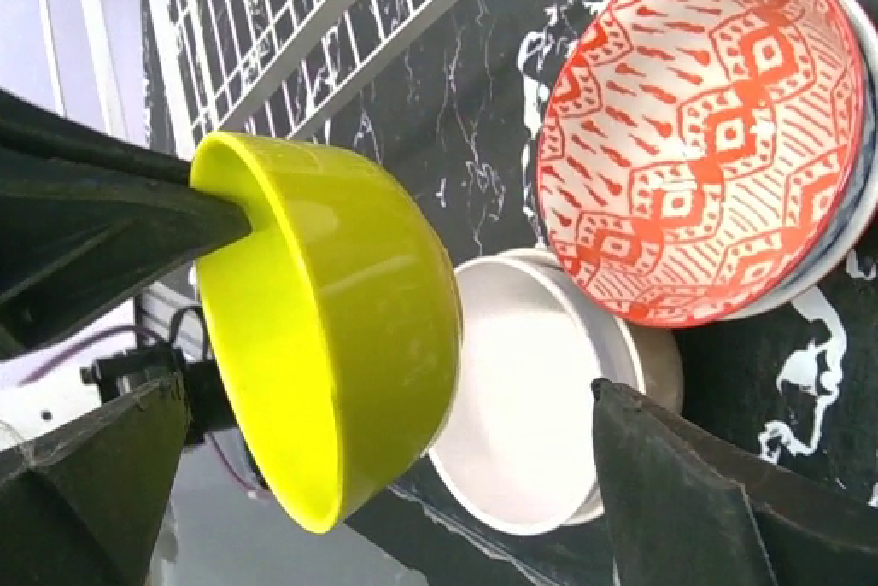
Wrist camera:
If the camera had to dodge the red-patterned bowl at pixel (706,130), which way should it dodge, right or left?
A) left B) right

A

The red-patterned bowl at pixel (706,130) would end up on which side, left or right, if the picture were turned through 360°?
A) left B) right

B

